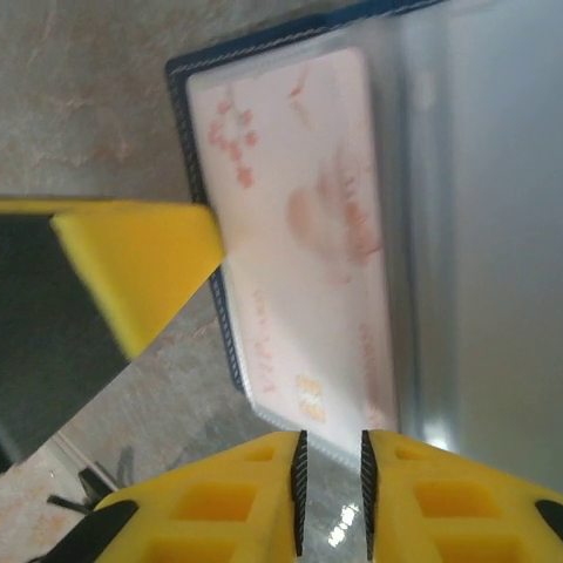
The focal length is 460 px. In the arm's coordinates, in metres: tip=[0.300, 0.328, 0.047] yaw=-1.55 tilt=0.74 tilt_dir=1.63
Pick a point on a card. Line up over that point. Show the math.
Card: pixel (283, 134)
Going straight down, the gripper lands at: (388, 403)
Offset right in the picture ~ -0.032 m
Offset up in the picture ~ 0.056 m
Picture right, in the arm's axes = (cos(yaw), sin(yaw)) = (cos(-1.55), sin(-1.55)) = (0.021, -1.000)
Picture up, in the arm's axes = (-sin(yaw), cos(yaw)) = (1.000, 0.021)
Move = offset right * picture right + offset up * picture up = -0.032 * (0.021, -1.000) + 0.056 * (1.000, 0.021) = (0.055, 0.033) m
New position = tip + move = (0.300, 0.328) + (0.055, 0.033) = (0.355, 0.361) m
Length of the move = sqrt(0.055**2 + 0.033**2) = 0.064 m
Lined up already (within 0.02 m)? 0.064 >= 0.02, so no
